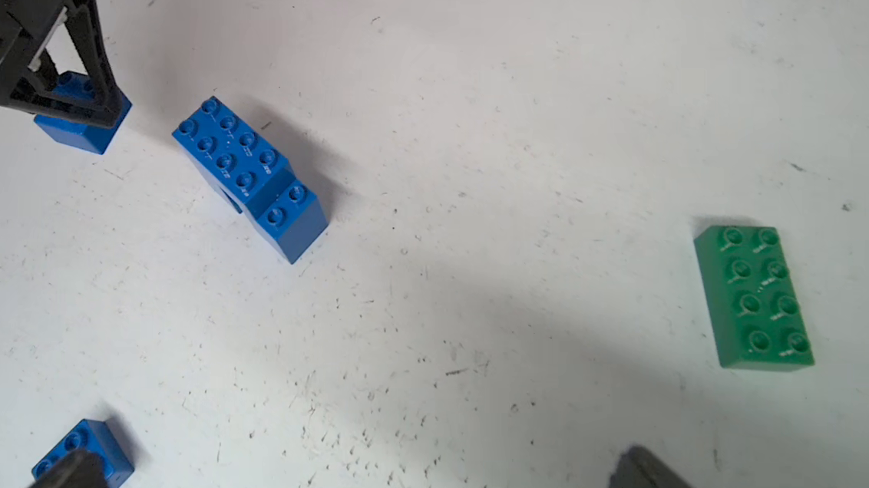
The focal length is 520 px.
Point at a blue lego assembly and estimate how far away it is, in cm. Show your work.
Location: (246, 171)
Edge pixels: (190, 116), (316, 237)
Apparent span = sqrt((316 - 190)^2 + (237 - 116)^2) = 175 px
Actual span ≈ 9.4 cm
Distance from the camera = focal length * actual span / apparent span = 520 * 9.4 / 175 = 27.9 cm
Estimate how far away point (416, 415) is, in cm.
26.2
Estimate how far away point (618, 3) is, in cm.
36.2
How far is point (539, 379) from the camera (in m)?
0.262
